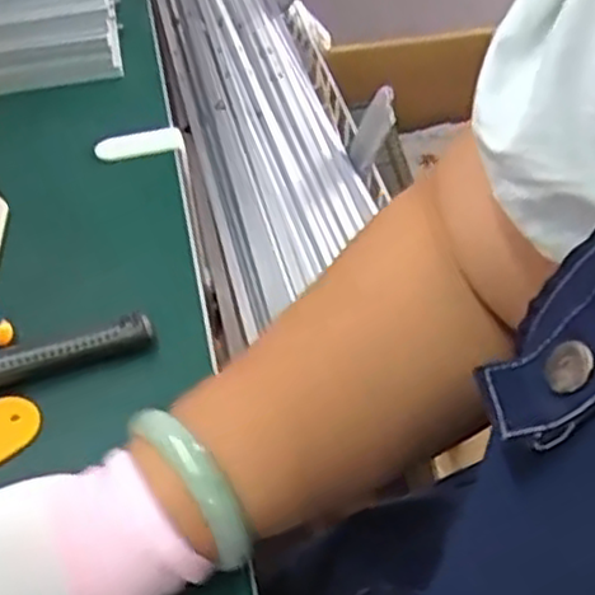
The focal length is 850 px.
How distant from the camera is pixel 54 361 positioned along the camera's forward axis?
0.44 meters

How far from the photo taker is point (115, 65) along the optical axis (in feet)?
2.18

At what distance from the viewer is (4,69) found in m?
0.64

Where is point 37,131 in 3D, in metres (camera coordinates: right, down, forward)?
(-0.214, -0.136, 0.694)

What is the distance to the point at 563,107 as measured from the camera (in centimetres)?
26.9

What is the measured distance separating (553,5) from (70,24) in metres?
0.43

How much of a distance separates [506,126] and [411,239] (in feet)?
0.27

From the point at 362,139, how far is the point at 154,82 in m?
0.20

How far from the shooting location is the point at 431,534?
409mm

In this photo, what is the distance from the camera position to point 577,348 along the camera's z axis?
235 millimetres

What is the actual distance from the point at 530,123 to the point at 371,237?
0.12 metres

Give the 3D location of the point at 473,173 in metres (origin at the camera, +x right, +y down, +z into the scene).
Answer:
(0.072, -0.051, 0.368)

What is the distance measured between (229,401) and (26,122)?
43.4 centimetres

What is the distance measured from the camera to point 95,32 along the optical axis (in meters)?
0.64

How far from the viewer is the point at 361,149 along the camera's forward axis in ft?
2.70

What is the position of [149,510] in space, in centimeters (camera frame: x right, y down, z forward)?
(-5.6, 8.1, 31.7)

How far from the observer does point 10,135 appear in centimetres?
68.3

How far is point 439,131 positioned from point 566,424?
3.092ft
